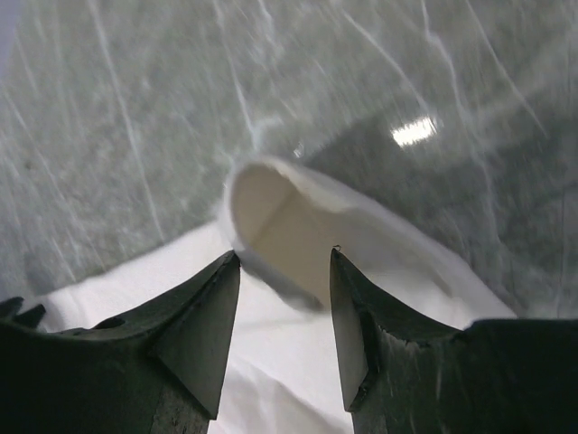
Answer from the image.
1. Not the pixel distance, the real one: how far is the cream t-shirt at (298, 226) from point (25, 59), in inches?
approx. 12.8 in
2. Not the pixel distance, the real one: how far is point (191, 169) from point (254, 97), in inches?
approx. 2.8 in
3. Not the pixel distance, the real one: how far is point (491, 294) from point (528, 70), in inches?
approx. 3.0 in
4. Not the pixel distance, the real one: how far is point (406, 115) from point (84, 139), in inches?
approx. 10.9 in
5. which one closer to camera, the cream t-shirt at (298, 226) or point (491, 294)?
point (491, 294)
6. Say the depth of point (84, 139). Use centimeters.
approx. 29.6 cm
